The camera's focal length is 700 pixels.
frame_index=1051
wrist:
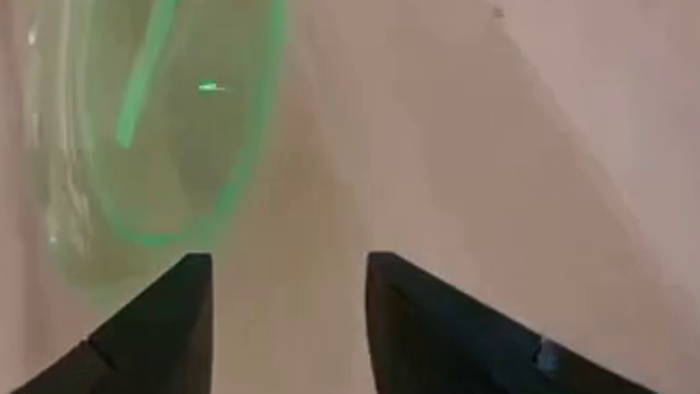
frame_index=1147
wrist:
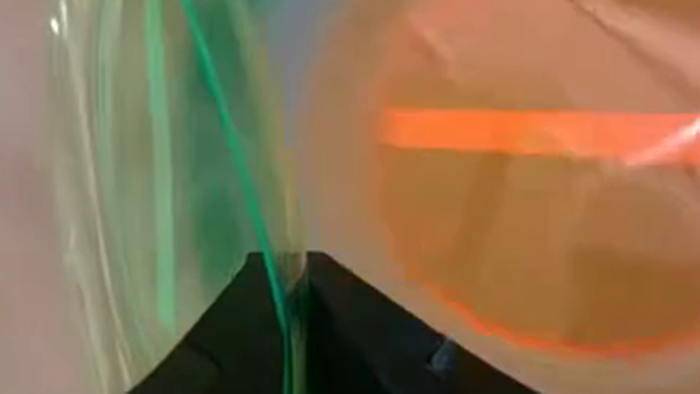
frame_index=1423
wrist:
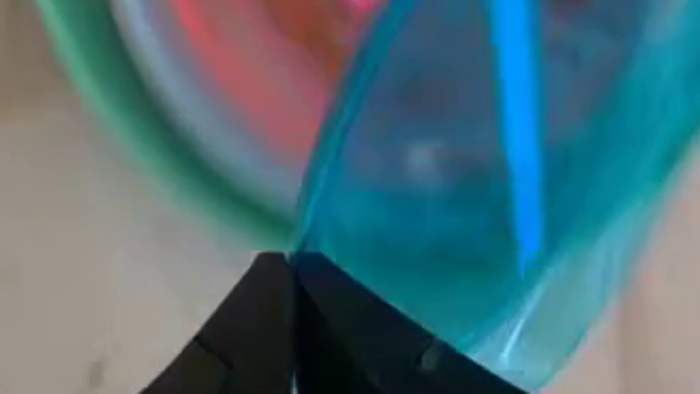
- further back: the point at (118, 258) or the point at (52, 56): point at (118, 258)
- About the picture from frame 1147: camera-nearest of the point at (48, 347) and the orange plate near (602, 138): orange plate near (602, 138)
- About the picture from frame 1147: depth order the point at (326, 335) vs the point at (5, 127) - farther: point at (5, 127)
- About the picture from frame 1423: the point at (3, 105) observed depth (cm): 19.0
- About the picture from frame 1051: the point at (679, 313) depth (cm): 20.9
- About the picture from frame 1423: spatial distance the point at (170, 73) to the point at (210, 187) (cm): 3.6
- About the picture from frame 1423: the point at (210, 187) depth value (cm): 20.2
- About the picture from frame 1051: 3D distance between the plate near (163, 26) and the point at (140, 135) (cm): 5.4
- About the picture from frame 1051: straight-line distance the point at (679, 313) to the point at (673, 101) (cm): 7.0
